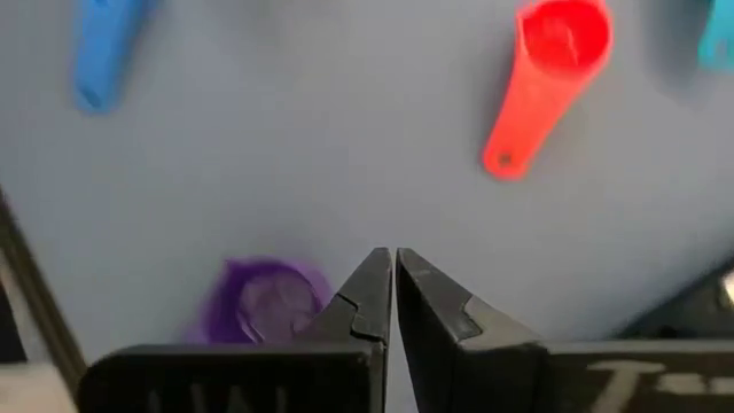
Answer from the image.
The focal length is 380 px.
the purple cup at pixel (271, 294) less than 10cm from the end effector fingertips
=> No
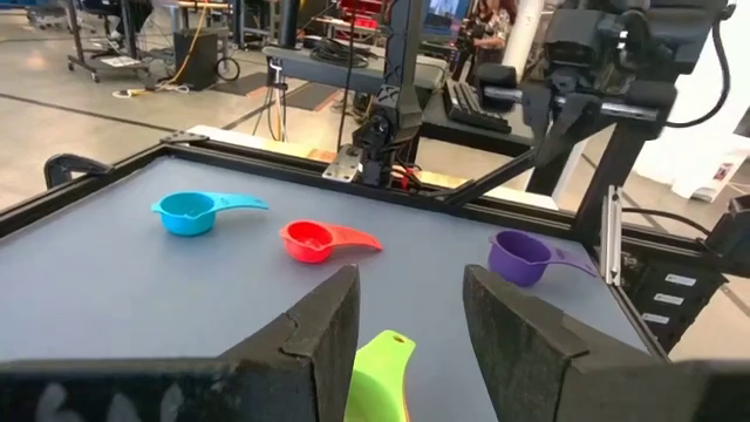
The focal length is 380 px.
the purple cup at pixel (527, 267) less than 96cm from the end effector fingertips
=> Yes
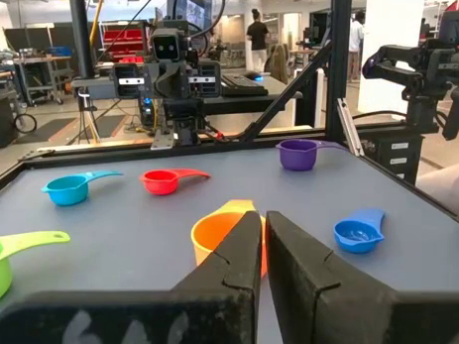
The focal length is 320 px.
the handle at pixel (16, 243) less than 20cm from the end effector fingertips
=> No
